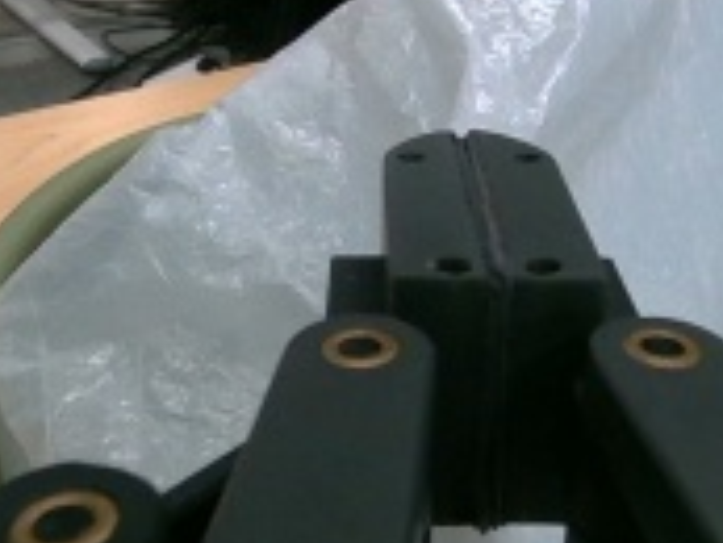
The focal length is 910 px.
Operator: In this picture, how far from the camera is the spot at pixel x=119, y=269 in centimeters?
Robot: Approx. 16.3 centimeters.
Operator: Between the spot at pixel x=89, y=440 and the spot at pixel x=591, y=10, how far is it in centimeters?
Robot: Approx. 12.4 centimeters.
Operator: what is the distance from camera to the spot at pixel x=591, y=10 minus the distance to the spot at pixel x=566, y=474
Report lengths in centimeters.
Robot: Approx. 9.0 centimeters.
